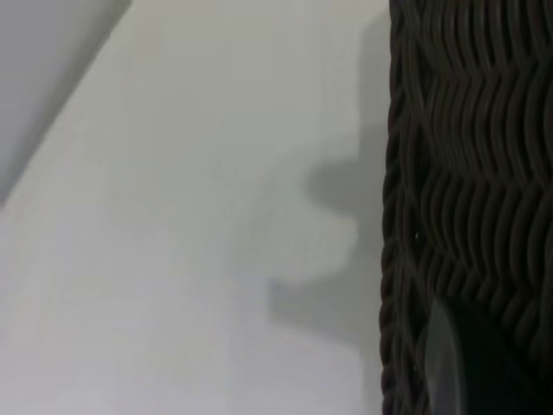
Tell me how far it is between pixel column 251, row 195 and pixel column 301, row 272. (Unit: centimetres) About 5.8 cm
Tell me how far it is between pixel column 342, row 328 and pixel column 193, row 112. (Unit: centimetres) About 16.8 cm
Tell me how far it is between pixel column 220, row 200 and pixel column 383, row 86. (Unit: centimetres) About 12.3 cm
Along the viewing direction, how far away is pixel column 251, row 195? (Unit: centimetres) About 33.7 cm
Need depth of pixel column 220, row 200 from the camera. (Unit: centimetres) About 34.2 cm
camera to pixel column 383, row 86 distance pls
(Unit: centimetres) About 31.7 cm
